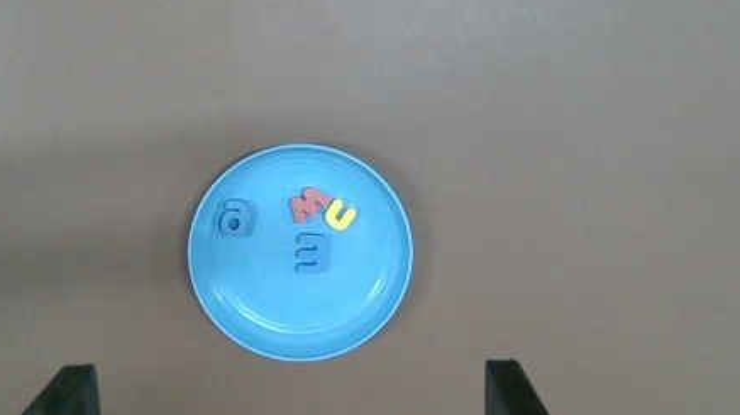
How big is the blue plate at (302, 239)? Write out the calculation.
Actual span ~ 19.7 cm
Edge pixels: (188, 252), (412, 252)
Span in pixels = 412 - 188 = 224 px
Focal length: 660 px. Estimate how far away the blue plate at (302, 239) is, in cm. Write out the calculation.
Depth = focal length * actual span / span in pixels = 660 * 19.7 / 224 = 58.0 cm
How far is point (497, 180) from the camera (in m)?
0.594
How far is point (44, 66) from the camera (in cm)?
57.7
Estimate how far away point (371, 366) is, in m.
0.615
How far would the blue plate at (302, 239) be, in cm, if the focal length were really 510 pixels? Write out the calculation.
Depth = focal length * actual span / span in pixels = 510 * 19.7 / 224 = 44.9 cm
